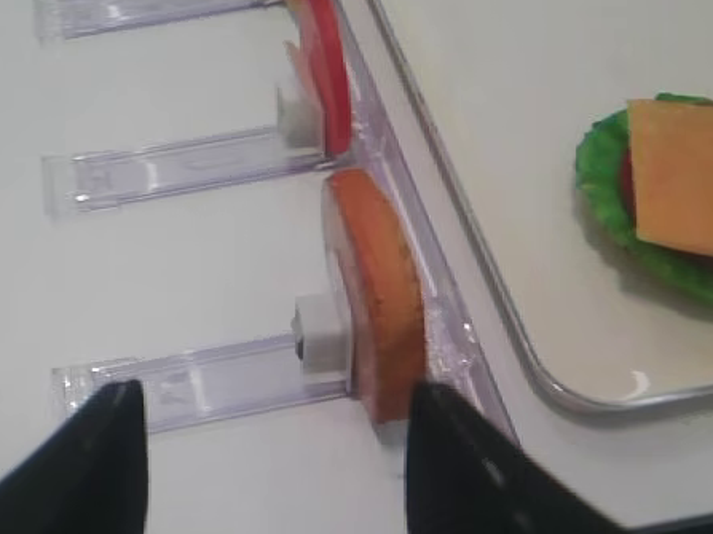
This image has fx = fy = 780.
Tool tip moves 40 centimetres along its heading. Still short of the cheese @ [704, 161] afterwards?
no
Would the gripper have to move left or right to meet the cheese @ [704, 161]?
right
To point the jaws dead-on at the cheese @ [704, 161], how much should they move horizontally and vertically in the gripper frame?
18.9 centimetres right and 2.7 centimetres down
